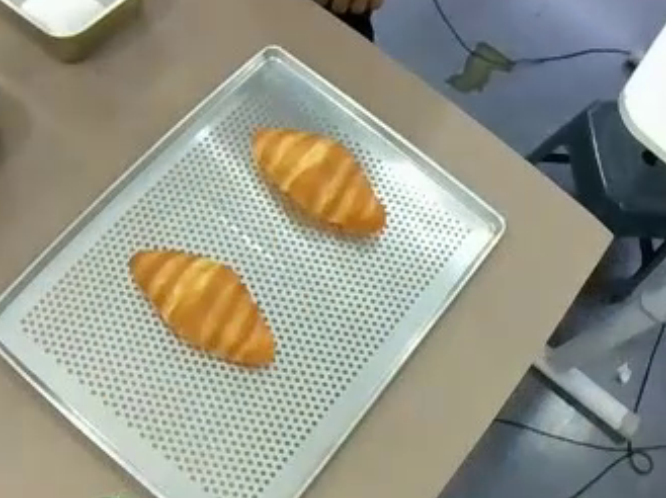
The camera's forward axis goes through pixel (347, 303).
### quick one: x, y, z of the bread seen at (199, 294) from the camera in cm? axes x right, y down, z forward.
(-12.1, -0.8, 59.0)

